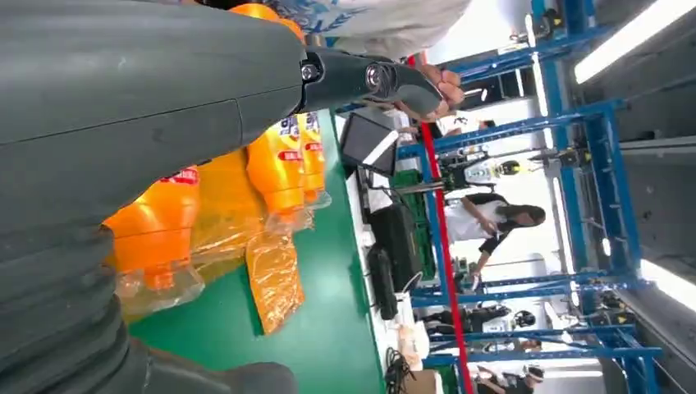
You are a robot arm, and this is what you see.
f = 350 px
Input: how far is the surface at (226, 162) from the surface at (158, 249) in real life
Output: 20 cm
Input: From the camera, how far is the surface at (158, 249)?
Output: 27 cm
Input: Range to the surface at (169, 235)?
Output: 27 cm
